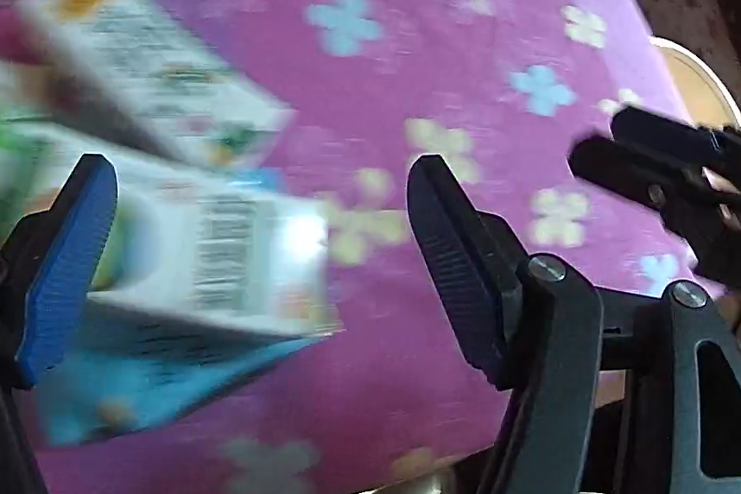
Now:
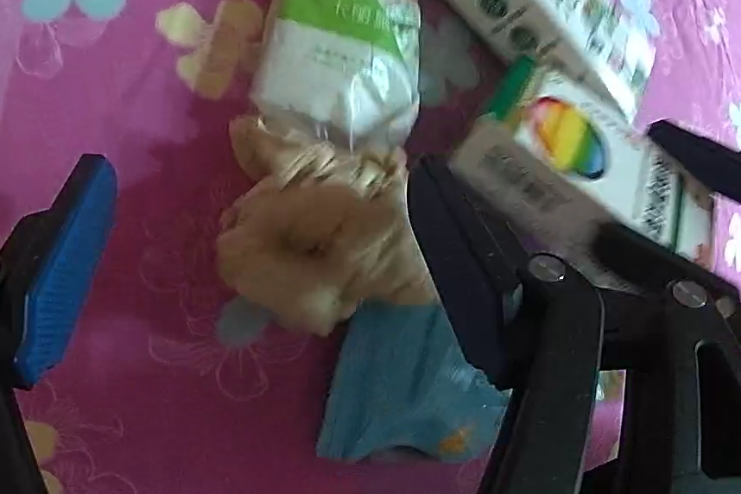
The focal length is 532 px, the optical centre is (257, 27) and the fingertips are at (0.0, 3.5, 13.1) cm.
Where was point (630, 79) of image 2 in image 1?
[217, 134]
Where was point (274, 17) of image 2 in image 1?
out of view
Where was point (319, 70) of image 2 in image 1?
out of view
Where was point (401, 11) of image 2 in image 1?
[16, 110]
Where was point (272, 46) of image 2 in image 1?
out of view
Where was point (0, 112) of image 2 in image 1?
out of view
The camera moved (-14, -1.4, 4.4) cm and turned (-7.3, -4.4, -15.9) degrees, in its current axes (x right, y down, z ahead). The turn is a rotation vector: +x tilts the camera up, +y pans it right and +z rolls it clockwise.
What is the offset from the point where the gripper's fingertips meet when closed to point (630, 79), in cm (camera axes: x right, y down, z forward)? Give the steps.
Match in image 1: (217, 134)
Lens distortion: too large to triangulate
Estimated depth ≈ 16.7 cm
Right of the camera ≈ 14.3 cm
Down from the camera ≈ 2.0 cm
Offset = (right, down, depth) - fingertips = (14.3, 2.0, 16.7) - (0.0, 3.5, 13.1) = (14.3, -1.5, 3.6) cm
Would closing now pinch that exact spot? no
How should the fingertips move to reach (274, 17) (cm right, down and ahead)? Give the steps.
Match in image 1: out of view, so can't triangulate
Estimated depth ≈ 16.6 cm
Right of the camera = (x - centre x) × depth / focal length = (274 - 257) × 16.6 / 532 = 0.5 cm
Down from the camera = (y - centre y) × depth / focal length = (17 - 27) × 16.6 / 532 = -0.3 cm
Offset = (right, down, depth) - fingertips = (0.5, -0.3, 16.6) - (0.0, 3.5, 13.1) = (0.5, -3.8, 3.5) cm
Would closing now pinch that exact spot? no
